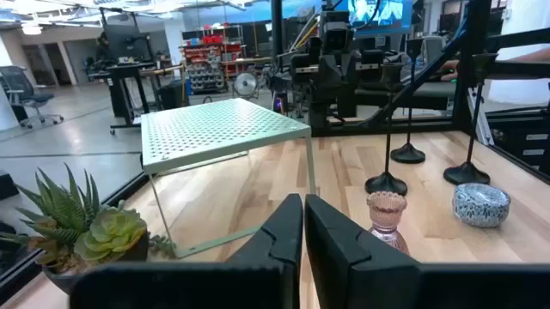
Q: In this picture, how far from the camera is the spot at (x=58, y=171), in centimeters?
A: 243.2 cm
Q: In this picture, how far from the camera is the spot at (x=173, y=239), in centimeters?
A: 42.2 cm
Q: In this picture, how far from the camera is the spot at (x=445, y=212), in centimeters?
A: 43.0 cm
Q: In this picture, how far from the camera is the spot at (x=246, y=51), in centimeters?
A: 392.1 cm
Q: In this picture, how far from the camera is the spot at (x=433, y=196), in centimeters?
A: 47.1 cm
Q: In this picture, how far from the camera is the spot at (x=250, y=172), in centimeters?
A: 59.9 cm
